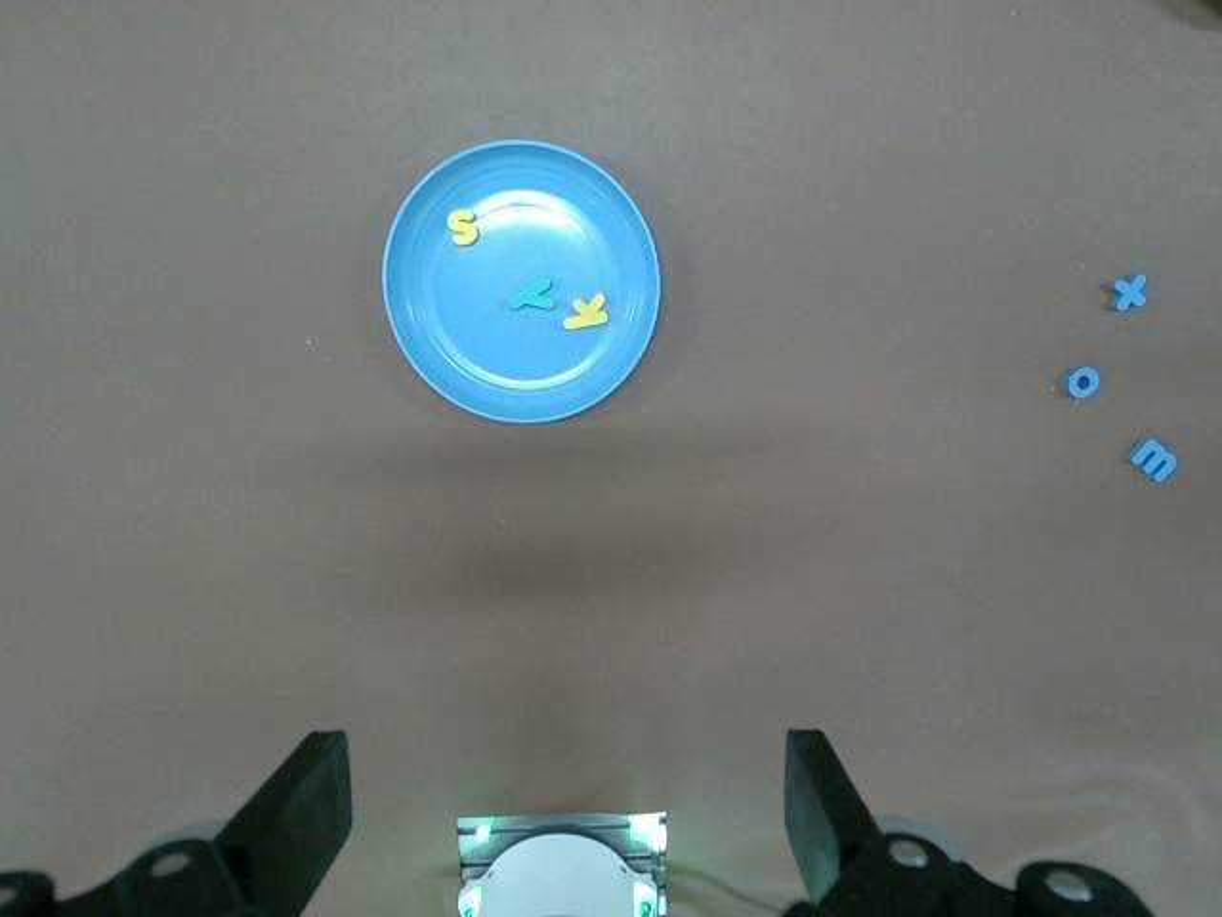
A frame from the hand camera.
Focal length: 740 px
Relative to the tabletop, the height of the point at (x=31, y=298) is 0 mm.
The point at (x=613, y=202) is 17 mm above the tabletop.
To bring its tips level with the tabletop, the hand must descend 429 mm.
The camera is 570 mm above the tabletop.
